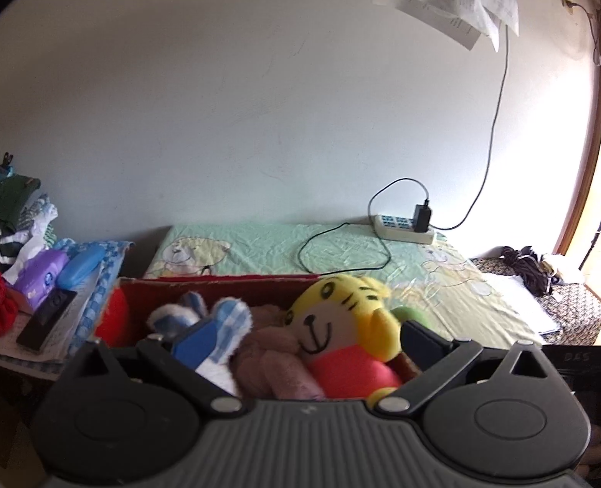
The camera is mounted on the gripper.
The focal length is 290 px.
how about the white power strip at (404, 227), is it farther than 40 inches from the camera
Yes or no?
No

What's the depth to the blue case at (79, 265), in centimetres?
The blue case at (79, 265) sits about 45.7 centimetres away.

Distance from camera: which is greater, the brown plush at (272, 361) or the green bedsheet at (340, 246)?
It would be the green bedsheet.

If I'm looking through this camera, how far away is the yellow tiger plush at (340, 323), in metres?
The camera is 0.241 metres from the yellow tiger plush at (340, 323).

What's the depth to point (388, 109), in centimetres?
63.7 centimetres from the camera.

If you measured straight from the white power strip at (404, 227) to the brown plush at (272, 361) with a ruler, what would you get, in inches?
23.4 inches

